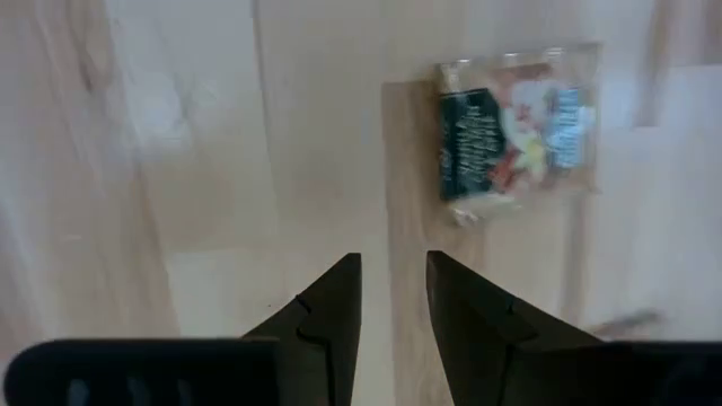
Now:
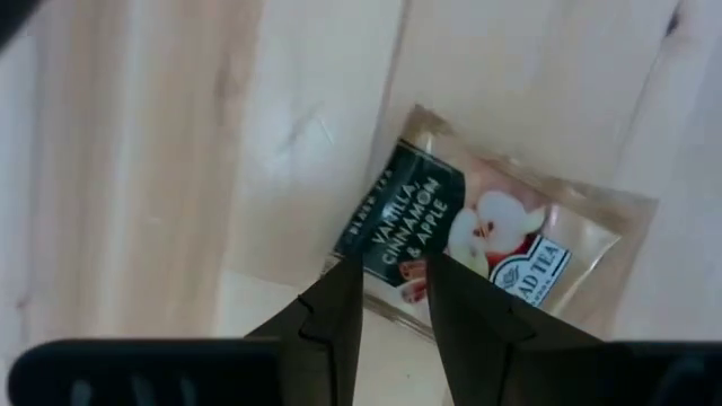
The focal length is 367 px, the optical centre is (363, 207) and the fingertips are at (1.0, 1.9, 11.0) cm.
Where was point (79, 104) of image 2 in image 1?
out of view
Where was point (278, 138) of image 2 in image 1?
[171, 115]
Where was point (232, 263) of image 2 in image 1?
[170, 246]
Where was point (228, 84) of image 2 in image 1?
[95, 75]
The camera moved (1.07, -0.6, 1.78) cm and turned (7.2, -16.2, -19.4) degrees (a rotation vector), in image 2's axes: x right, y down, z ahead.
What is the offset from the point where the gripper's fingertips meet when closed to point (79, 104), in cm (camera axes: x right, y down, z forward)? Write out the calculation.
Match in image 1: out of view, so can't triangulate
Depth ≈ 12.4 cm
Right of the camera = (x - centre x) · depth / focal length = (79 - 363) · 12.4 / 367 = -9.6 cm
Down from the camera = (y - centre y) · depth / focal length = (104 - 207) · 12.4 / 367 = -3.5 cm
Offset = (right, down, depth) - fingertips = (-9.6, -3.5, 12.4) - (1.0, 1.9, 11.0) = (-10.6, -5.4, 1.4) cm
Would closing now pinch that exact spot? no
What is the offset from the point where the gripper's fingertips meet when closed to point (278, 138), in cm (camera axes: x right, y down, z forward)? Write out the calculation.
Match in image 1: (171, 115)
Lens distortion: small
With the camera's turn undone = (171, 115) rotated by (-7.2, 16.2, 19.4) degrees = (319, 133)
Disparity in x = 319 - 278 = 41 px
Pixels from centre = 319 - 363 = -44 px
Depth = (focal length · move right - pixels from centre · move ahead) / disparity = (367 · 1.07 - (-44) · 1.78) / 41 = (392.69 - (-78.32)) / 41 = 471.01 / 41 = 11.5 cm
Right of the camera = (x - centre x) · depth / focal length = (278 - 363) · 11.5 / 367 = -2.7 cm
Down from the camera = (y - centre y) · depth / focal length = (138 - 207) · 11.5 / 367 = -2.2 cm
Offset = (right, down, depth) - fingertips = (-2.7, -2.2, 11.5) - (1.0, 1.9, 11.0) = (-3.7, -4.1, 0.5) cm
Would closing now pinch that exact spot? no
